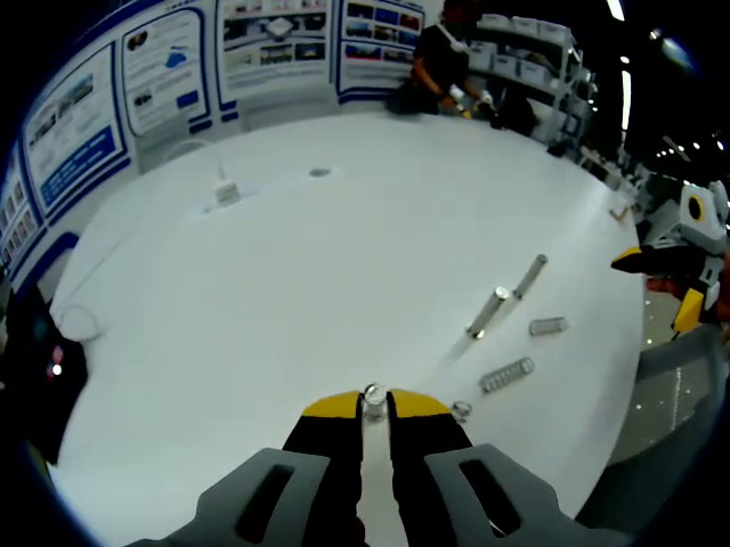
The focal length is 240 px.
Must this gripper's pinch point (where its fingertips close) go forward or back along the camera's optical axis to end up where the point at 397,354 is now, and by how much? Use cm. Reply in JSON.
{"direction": "forward", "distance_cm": 7.2}

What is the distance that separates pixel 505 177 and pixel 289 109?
826 mm

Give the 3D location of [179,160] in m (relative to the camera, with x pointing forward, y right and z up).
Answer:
(0.568, -0.651, 0.410)

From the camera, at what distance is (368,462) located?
0.130 meters

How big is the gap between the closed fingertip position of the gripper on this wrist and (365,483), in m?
0.078

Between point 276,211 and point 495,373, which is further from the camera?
point 276,211

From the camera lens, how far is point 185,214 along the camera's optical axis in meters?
0.320

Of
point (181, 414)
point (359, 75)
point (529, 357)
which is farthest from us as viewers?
point (359, 75)

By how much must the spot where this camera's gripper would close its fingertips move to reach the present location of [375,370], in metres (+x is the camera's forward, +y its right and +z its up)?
(0.063, 0.002, -0.013)

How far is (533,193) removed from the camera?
448 millimetres

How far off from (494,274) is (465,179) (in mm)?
272

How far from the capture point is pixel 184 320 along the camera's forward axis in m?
0.191

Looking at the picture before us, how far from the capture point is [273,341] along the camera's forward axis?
0.620 feet

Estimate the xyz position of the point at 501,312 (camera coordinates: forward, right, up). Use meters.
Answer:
(0.219, 0.135, -0.034)

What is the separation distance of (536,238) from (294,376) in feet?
1.254

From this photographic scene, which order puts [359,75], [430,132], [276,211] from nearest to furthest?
[276,211] → [430,132] → [359,75]

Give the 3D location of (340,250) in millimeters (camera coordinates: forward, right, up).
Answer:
(269, -31, 32)

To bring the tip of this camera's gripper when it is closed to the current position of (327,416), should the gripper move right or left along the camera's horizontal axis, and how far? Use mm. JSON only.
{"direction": "left", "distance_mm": 19}

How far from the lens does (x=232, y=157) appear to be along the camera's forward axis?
0.505 metres

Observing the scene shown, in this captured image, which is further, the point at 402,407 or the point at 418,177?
the point at 418,177

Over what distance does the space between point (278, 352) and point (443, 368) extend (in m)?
0.134

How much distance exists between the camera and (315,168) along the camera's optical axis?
429mm

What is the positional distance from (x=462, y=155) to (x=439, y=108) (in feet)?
2.928

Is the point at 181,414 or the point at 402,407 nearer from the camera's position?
the point at 402,407

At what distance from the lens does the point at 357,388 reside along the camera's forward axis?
0.168 meters

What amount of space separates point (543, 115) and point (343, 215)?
95.98 inches

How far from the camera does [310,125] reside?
716mm
